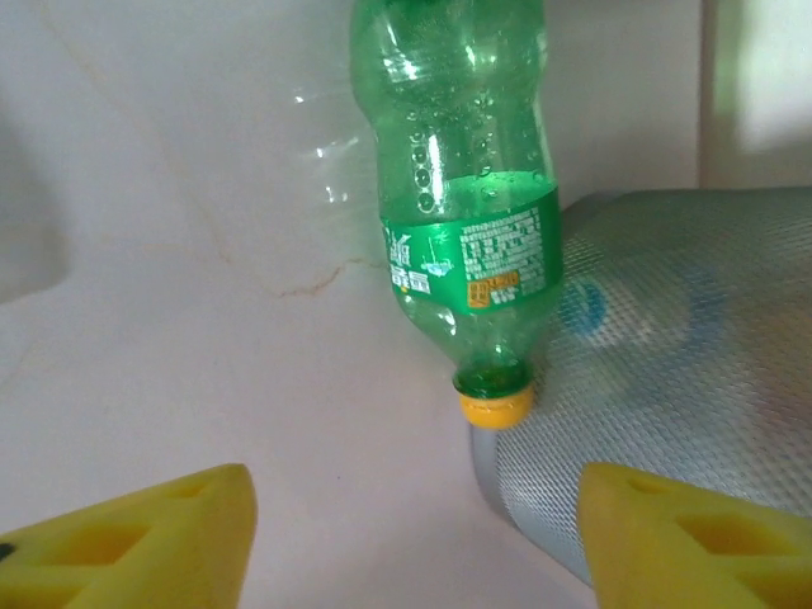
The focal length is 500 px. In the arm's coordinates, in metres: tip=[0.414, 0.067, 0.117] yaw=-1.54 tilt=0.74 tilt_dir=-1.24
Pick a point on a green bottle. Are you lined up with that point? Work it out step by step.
Green bottle: pixel (468, 190)
Spot straight below the gripper: (224, 358)
Gap right in the picture ≈ 0.057 m
Gap up in the picture ≈ 0.052 m
Picture right, in the arm's axes = (cos(yaw), sin(yaw)) = (cos(-1.54), sin(-1.54)) = (0.031, -1.000)
Picture up, in the arm's axes = (-sin(yaw), cos(yaw)) = (1.000, 0.031)
Move = gap right × picture right + gap up × picture up = 0.057 × (0.031, -1.000) + 0.052 × (1.000, 0.031) = (0.054, -0.055) m
New position = tip + move = (0.414, 0.067) + (0.054, -0.055) = (0.468, 0.012) m
Length of the move = √(0.054² + (-0.055)²) = 0.077 m
Lined up (within 0.02 m)? 0.077 ≥ 0.02, so no
